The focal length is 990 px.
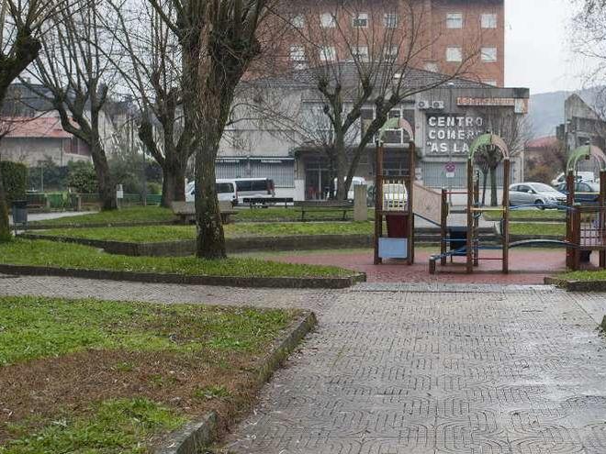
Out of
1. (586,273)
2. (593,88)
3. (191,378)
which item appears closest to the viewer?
(191,378)

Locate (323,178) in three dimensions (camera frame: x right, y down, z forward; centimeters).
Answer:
(137, -322, 6542)

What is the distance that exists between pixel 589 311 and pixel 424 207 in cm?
864

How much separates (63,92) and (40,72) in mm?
1246

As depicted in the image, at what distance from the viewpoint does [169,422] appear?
604cm

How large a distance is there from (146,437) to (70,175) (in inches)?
2532

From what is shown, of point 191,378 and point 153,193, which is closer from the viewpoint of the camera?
point 191,378

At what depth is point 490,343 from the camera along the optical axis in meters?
10.4

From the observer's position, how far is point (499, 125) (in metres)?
62.3

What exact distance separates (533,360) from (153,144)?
93.9ft

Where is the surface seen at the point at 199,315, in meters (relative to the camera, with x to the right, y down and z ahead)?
(-1.15, 0.99, 11.01)

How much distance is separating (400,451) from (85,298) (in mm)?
8079

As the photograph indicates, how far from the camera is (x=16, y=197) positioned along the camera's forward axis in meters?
54.5

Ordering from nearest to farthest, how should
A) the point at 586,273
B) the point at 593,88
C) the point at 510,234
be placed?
the point at 586,273
the point at 510,234
the point at 593,88

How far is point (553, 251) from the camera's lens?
24740mm

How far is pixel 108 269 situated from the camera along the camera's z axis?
16.9 m

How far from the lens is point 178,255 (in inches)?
939

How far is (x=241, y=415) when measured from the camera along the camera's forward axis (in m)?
7.09

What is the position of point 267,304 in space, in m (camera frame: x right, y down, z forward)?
(-0.48, 1.06, 13.46)

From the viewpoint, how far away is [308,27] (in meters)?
33.6

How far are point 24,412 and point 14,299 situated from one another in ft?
21.5

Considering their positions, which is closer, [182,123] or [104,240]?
[104,240]

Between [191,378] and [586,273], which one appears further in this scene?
[586,273]
